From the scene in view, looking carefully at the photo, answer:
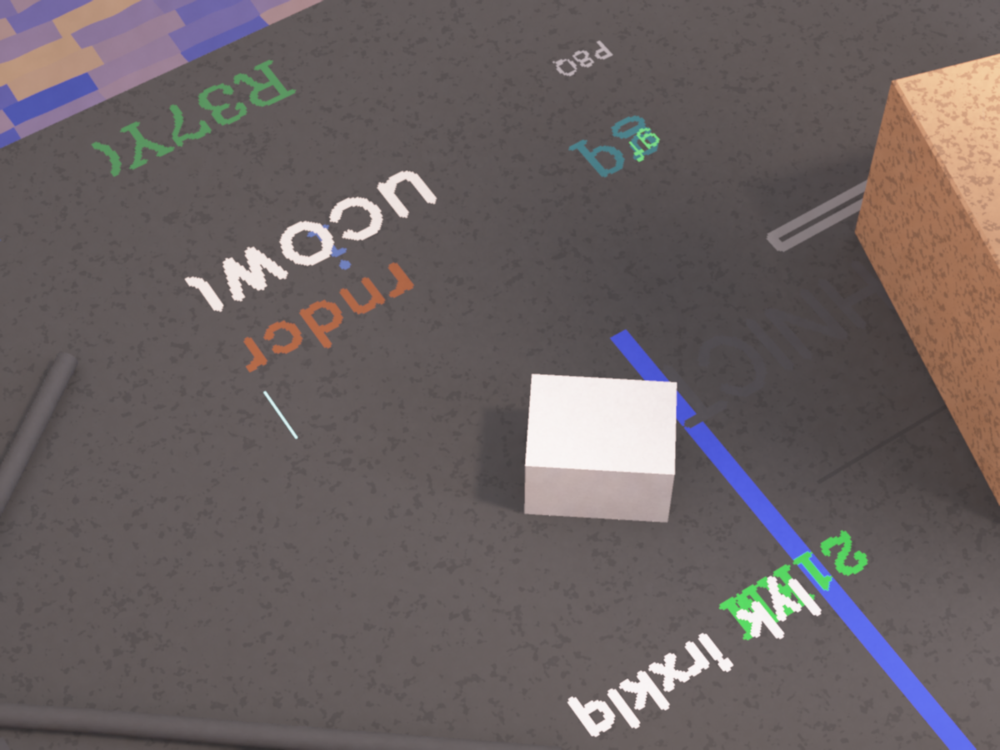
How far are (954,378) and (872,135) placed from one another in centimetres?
10.0

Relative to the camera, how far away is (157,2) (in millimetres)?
1464

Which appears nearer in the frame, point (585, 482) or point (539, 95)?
point (585, 482)

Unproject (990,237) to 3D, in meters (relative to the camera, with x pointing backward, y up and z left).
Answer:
(-0.497, 0.035, -0.124)

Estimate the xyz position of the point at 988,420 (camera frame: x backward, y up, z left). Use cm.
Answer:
(-52.3, -1.2, -13.0)

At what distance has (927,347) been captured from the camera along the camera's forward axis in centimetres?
55.1

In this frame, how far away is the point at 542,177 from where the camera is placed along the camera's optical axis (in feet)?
1.951

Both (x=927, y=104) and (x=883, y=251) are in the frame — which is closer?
(x=927, y=104)

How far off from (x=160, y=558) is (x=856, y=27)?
28.0 centimetres

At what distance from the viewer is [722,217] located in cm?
58.6

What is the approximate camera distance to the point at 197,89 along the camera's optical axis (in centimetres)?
61.4

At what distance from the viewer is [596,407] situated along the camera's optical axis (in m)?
0.519

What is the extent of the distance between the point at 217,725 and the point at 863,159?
261mm

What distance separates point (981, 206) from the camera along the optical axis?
0.502m

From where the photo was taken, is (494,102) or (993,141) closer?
(993,141)

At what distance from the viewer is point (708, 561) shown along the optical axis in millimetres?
522

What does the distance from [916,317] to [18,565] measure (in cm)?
25.5
